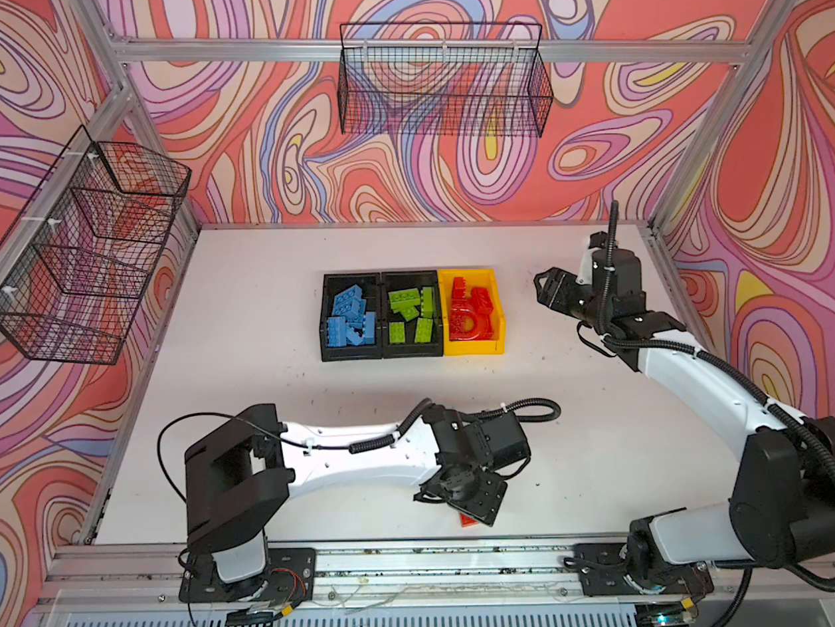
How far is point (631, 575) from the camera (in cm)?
72.8
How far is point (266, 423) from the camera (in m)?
0.454
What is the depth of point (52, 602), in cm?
72.6
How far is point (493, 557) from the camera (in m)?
0.779
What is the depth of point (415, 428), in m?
0.542
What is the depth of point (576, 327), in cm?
78.3
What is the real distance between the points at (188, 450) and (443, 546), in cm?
47.9
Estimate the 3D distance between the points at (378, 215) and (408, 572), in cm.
80.2
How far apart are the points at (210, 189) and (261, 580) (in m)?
0.867
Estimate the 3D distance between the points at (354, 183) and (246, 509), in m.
0.886
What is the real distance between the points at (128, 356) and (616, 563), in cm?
96.3
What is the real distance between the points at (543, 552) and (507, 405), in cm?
32.2
